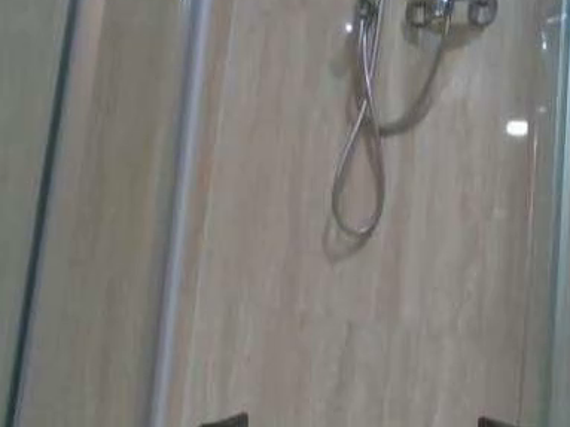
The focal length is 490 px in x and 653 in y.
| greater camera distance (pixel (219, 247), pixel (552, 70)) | pixel (219, 247) |
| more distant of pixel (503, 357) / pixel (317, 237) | pixel (317, 237) |
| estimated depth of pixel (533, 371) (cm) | 96.6 |
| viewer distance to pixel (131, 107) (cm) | 102.5 |
